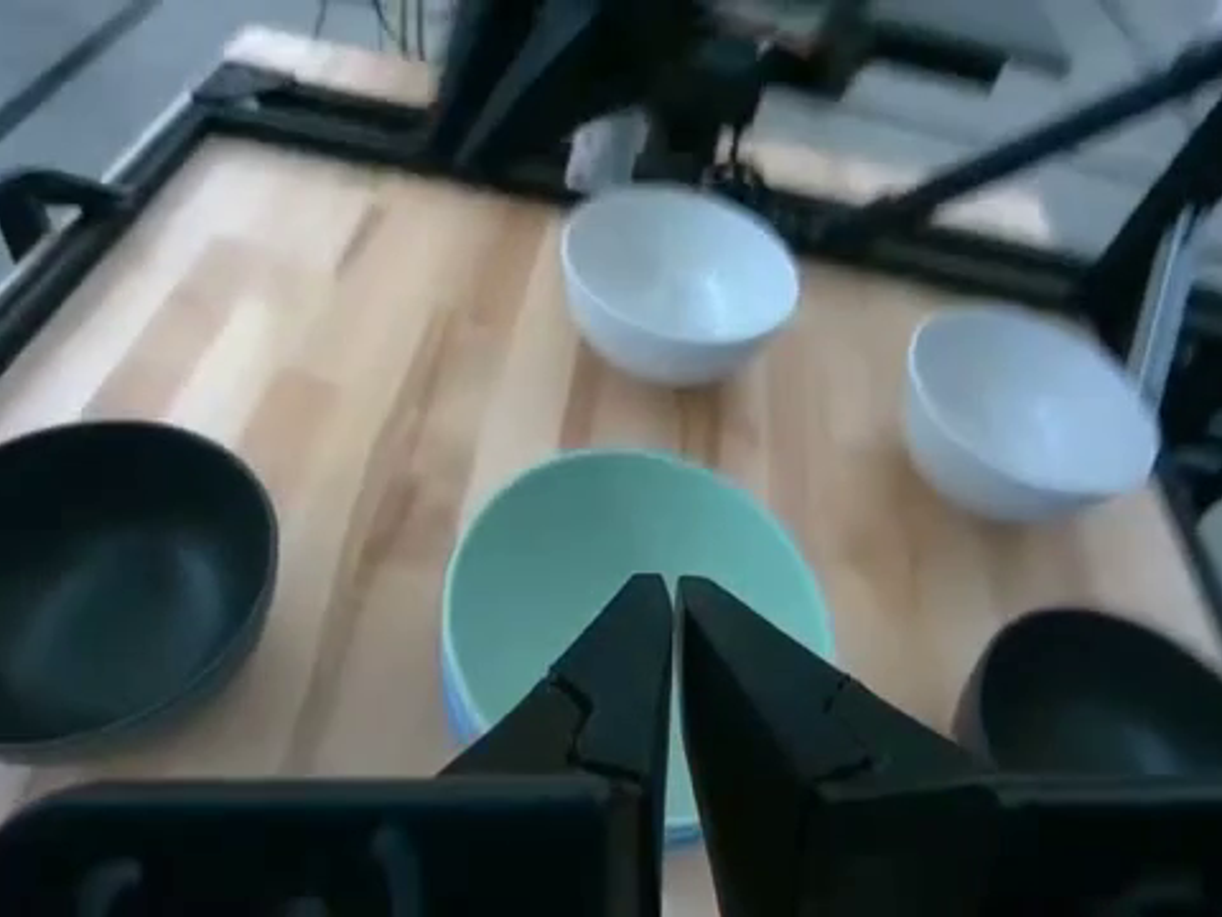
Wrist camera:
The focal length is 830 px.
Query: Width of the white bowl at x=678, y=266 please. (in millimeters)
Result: around 149 millimeters
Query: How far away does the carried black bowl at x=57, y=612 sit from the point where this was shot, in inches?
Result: around 14.3 inches
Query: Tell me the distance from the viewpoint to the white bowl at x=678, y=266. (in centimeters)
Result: around 57.0 centimeters
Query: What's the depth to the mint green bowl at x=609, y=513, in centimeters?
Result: around 33.5 centimeters
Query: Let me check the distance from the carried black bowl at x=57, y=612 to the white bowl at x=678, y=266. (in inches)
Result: around 16.3 inches
